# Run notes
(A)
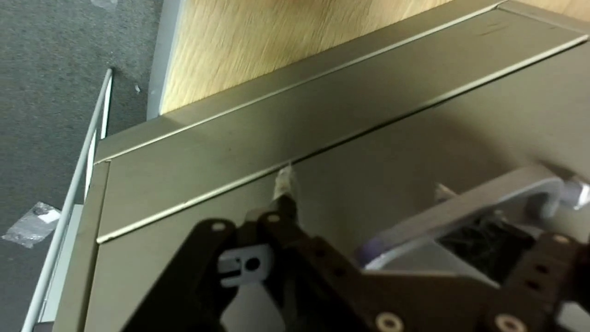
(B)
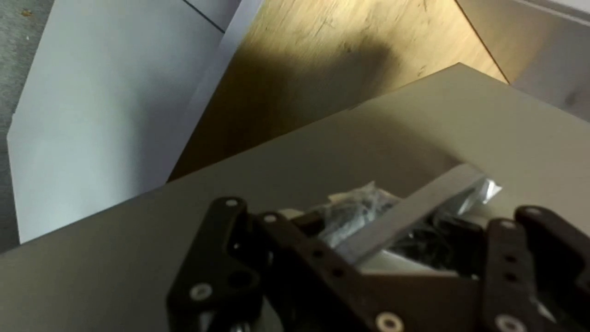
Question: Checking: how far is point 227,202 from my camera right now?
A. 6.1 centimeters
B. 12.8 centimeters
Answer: B

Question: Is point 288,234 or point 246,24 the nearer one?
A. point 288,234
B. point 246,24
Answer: A

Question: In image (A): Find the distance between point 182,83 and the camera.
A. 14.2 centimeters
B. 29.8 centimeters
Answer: B

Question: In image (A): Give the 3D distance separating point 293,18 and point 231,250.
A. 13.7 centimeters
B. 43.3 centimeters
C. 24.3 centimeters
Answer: C

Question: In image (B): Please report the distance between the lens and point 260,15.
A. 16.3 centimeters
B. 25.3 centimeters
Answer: B

